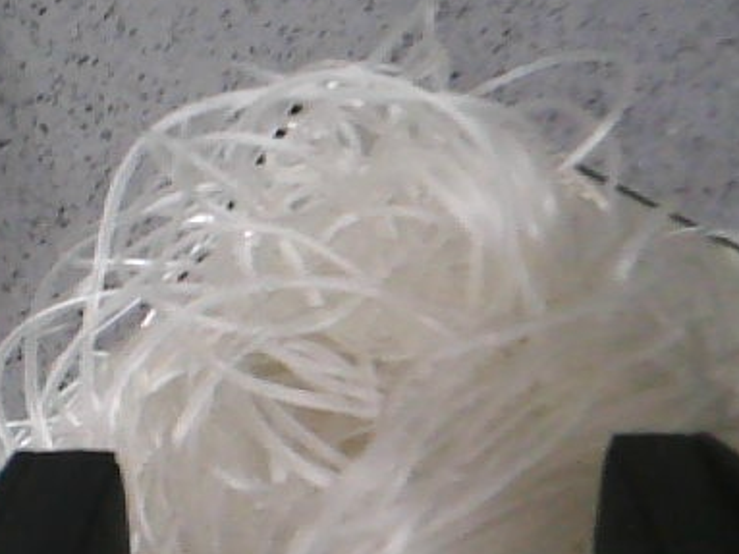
[request] What's the range from the camera to pixel (207,163)?
[reply] about 23.1 cm
[request] What's the range from the camera to pixel (572,234)?
[reply] about 19.4 cm
[request] What's the range from the camera to pixel (114,205)?
[reply] about 24.3 cm
[request] What's the range from the camera to pixel (448,10)?
[reply] about 26.2 cm
[request] What's the range from the camera to pixel (483,82)?
[reply] about 25.6 cm
[request] What's the range from the camera to pixel (309,124)?
[reply] about 22.0 cm
